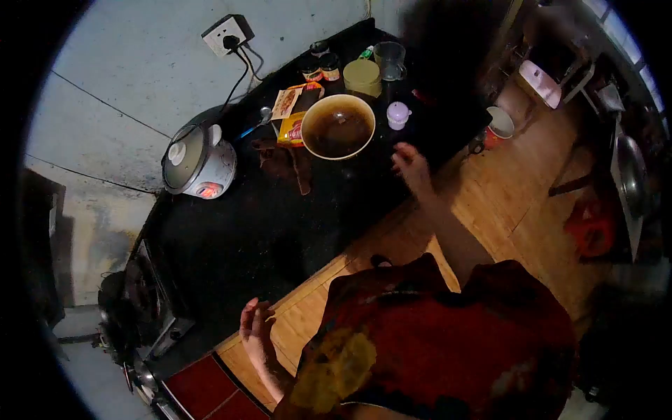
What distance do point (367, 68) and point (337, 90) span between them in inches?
8.78

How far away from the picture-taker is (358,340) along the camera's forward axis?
0.710 ft

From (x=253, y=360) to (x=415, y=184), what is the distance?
0.46m

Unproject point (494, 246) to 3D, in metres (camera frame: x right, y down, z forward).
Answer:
(0.942, 0.251, 1.159)

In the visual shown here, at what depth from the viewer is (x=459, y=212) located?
1.27 metres

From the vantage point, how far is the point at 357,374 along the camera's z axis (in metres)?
0.18

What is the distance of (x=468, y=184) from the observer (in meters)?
1.31

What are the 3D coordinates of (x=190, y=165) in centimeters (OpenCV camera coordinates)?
(-38.5, -10.5, 40.8)

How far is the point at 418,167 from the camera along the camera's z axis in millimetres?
432

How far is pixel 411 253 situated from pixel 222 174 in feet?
3.49

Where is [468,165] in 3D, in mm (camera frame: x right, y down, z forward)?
(814, -292, 1308)

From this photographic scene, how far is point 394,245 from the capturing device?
46.84 inches

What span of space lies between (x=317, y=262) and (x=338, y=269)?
78.2cm

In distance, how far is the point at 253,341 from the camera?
30.4 cm

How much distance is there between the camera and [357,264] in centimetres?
120.7

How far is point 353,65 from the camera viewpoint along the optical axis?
0.48 meters

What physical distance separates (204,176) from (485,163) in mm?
1550
